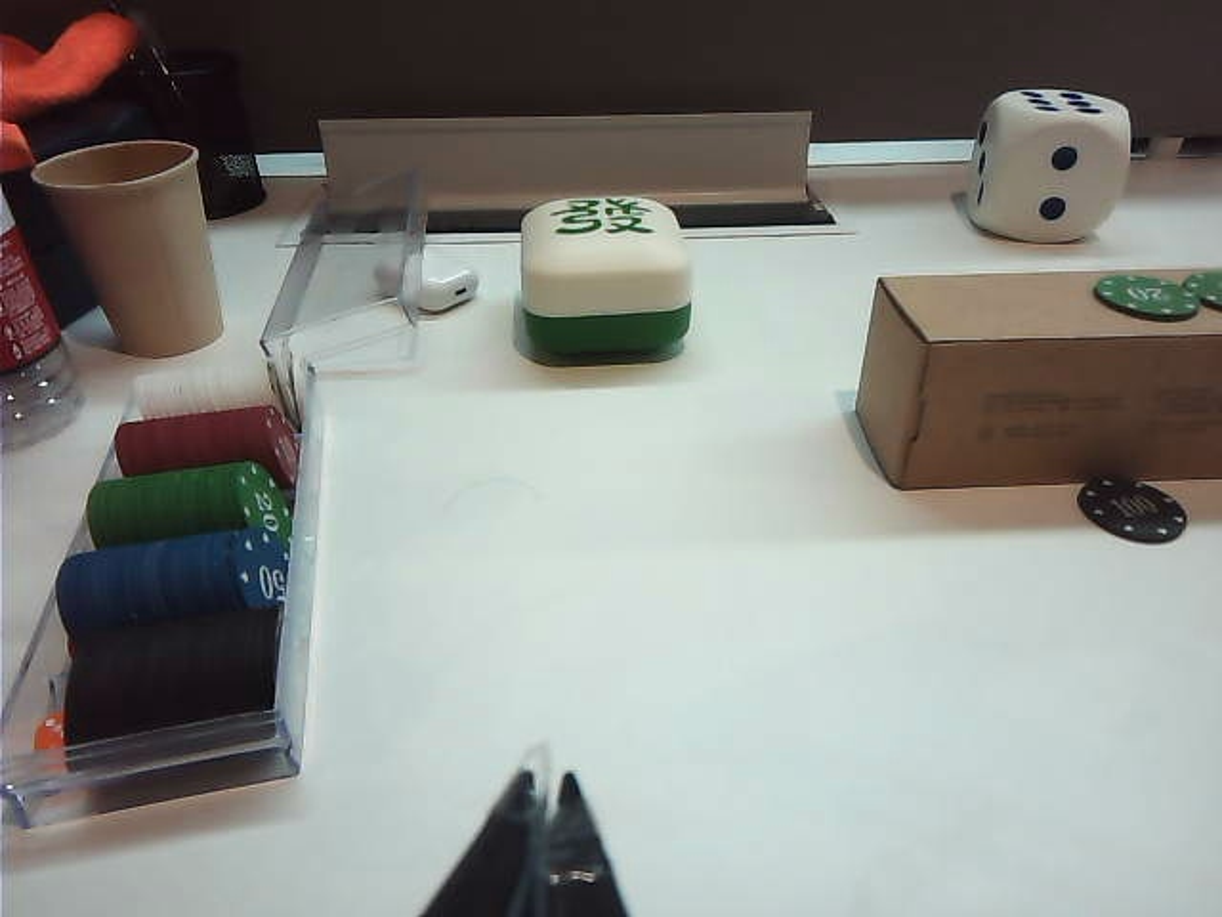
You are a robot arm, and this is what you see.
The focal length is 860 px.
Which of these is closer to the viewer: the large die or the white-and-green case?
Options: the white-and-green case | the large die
the white-and-green case
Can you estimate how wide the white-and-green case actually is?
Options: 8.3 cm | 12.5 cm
8.3 cm
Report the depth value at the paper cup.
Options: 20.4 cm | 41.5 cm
41.5 cm
